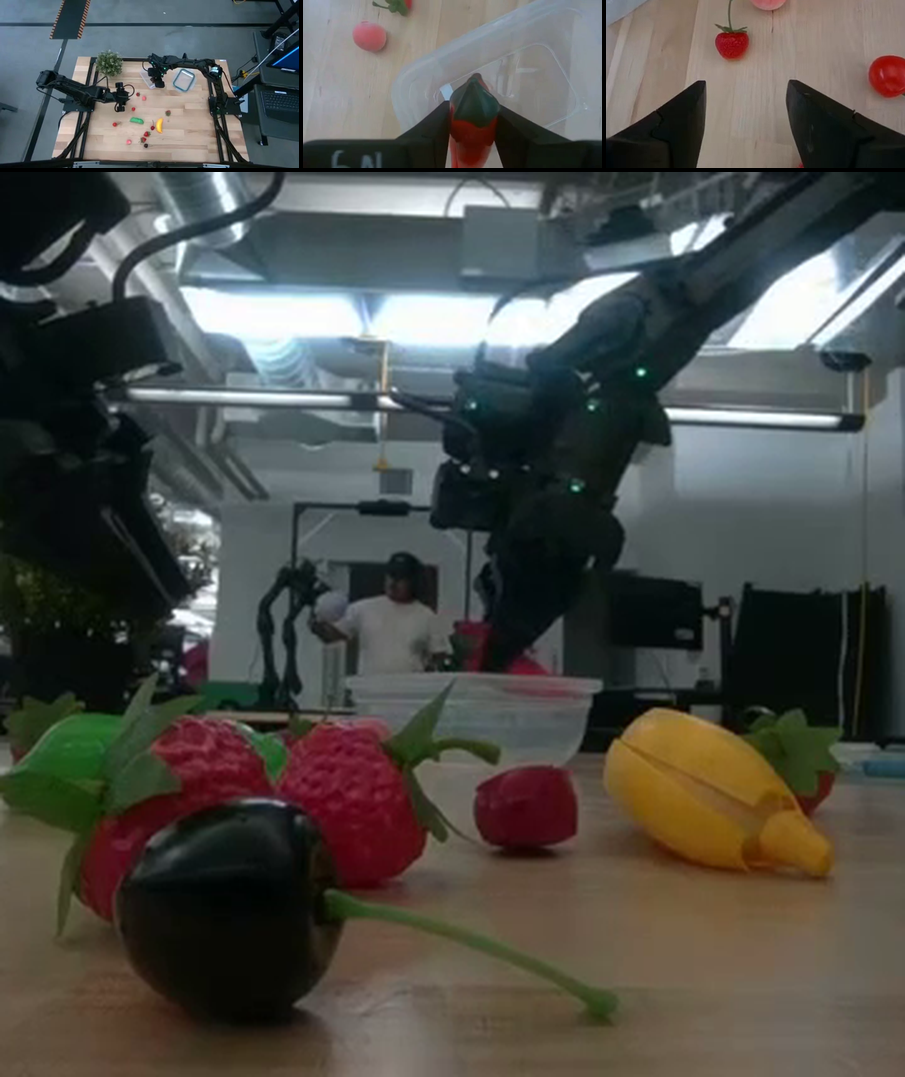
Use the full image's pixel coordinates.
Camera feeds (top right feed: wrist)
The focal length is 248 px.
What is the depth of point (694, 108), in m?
0.081
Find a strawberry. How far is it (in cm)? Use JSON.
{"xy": [732, 42], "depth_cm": 19.5}
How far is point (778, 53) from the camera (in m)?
0.194
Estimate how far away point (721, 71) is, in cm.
20.6
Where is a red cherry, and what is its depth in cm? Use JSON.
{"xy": [894, 75], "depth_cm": 14.4}
